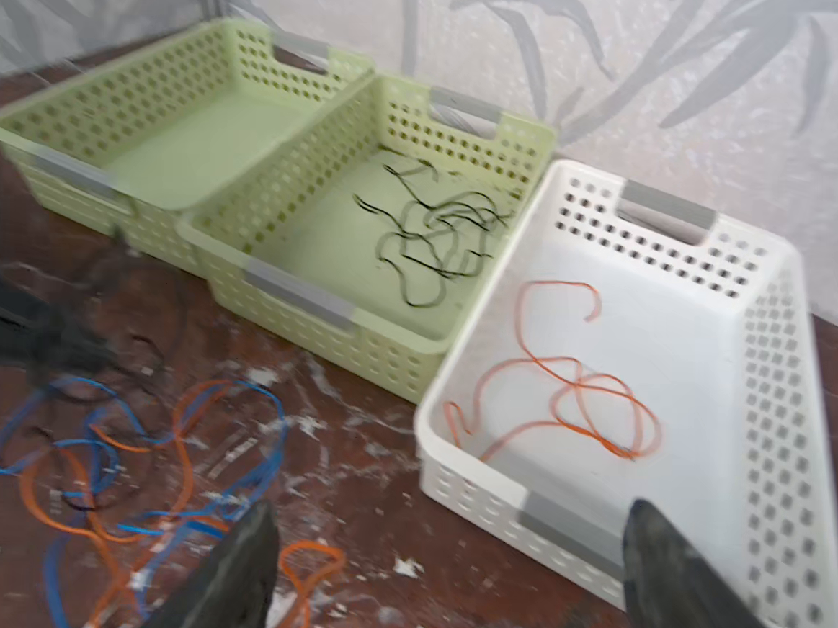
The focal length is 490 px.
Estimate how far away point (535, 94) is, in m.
0.58
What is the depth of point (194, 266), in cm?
39.4
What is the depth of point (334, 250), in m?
0.45
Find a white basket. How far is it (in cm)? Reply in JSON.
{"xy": [702, 331], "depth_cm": 42.8}
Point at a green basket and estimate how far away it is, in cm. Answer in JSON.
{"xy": [284, 238], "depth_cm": 45.0}
